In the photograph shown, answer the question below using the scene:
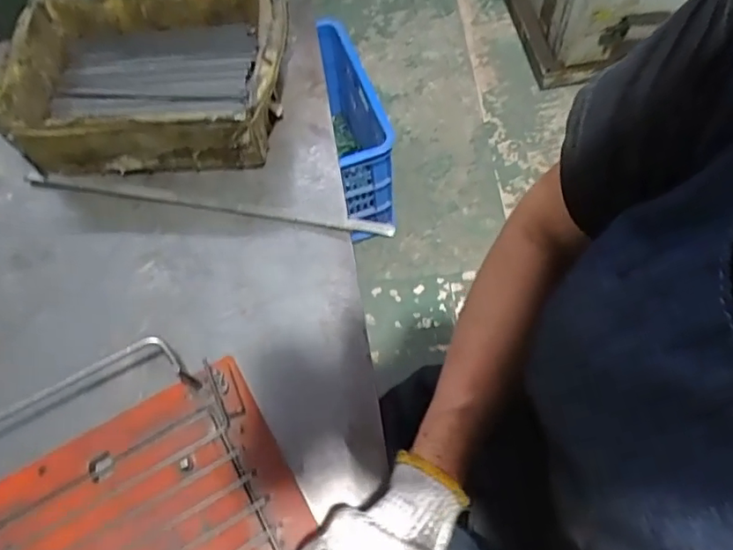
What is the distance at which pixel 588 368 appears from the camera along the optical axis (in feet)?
0.85

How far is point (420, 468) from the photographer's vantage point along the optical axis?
0.34 m

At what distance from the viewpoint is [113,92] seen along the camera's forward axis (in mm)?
543

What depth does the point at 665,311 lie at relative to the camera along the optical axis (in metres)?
0.23

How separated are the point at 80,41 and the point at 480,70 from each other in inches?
45.55

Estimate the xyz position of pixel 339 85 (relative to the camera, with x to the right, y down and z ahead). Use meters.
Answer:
(-0.063, -0.444, 1.281)

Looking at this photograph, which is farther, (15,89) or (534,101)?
(534,101)

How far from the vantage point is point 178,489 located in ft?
1.27

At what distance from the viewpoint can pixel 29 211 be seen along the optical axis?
0.52 meters

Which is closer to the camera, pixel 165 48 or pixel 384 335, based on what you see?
pixel 165 48

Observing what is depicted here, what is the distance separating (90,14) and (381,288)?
2.635 ft

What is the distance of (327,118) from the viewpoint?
55.2 cm

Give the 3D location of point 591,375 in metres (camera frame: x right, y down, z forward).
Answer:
(0.106, 0.047, 0.257)

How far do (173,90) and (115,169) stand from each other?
0.10 m

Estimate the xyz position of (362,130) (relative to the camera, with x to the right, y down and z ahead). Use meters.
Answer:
(-0.010, -0.353, 1.342)

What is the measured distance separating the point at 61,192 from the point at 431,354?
0.80 metres

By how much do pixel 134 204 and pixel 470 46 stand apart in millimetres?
1270

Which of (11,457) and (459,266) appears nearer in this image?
(11,457)

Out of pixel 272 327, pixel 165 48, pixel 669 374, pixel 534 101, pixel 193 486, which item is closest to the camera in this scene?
pixel 669 374

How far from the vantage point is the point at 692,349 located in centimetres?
21.5

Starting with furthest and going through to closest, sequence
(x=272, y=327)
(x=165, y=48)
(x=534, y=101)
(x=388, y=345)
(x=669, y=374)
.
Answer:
(x=534, y=101), (x=388, y=345), (x=165, y=48), (x=272, y=327), (x=669, y=374)

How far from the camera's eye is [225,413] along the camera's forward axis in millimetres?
409

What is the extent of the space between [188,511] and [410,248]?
3.088 ft
